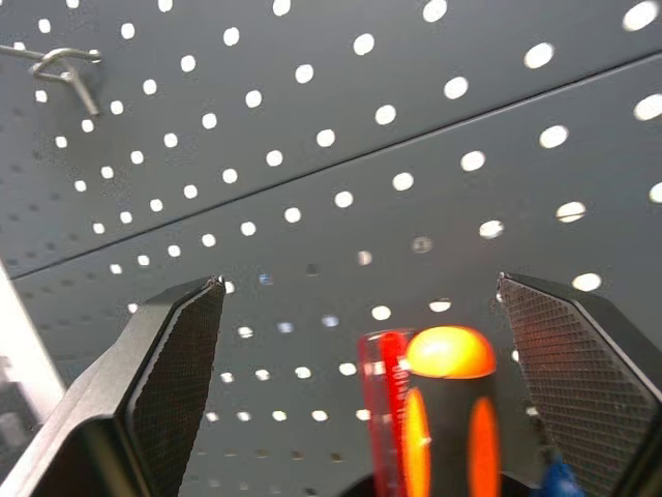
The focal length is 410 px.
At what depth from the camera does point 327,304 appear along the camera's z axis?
181 millimetres

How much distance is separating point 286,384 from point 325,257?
71 millimetres

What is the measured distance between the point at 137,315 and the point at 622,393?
0.083 metres

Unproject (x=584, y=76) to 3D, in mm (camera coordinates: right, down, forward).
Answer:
(77, -53, 122)

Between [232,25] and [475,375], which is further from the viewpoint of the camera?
[232,25]

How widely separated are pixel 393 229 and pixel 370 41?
0.068m

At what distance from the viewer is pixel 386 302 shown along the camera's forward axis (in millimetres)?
168

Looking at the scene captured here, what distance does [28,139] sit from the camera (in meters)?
0.238

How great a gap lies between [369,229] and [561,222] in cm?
6.7

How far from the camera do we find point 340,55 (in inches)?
5.87

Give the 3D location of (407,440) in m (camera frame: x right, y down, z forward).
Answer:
(0.023, 0.059, 0.125)

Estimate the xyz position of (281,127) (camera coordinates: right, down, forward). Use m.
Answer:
(-0.020, -0.050, 0.167)

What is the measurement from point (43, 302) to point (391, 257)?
24.9 cm

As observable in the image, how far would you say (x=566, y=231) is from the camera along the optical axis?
133mm

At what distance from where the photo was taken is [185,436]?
0.247 feet

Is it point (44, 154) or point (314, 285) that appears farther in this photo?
point (44, 154)

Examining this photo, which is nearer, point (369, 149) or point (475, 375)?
point (475, 375)

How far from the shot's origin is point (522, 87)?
0.425 ft

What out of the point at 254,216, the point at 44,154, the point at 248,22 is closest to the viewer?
the point at 248,22

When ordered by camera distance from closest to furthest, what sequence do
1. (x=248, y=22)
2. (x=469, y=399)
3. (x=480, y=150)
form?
1. (x=469, y=399)
2. (x=480, y=150)
3. (x=248, y=22)

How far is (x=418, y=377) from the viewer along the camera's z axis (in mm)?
121

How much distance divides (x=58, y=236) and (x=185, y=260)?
0.341ft

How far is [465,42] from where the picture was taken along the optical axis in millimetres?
132
